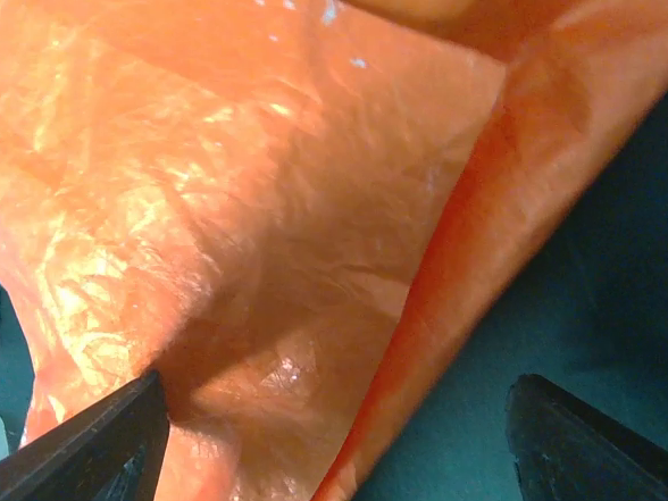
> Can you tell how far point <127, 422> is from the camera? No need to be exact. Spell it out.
Seventy-eight millimetres.
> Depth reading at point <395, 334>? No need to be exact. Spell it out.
Ninety-six millimetres.
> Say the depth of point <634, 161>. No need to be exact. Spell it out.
One hundred five millimetres.
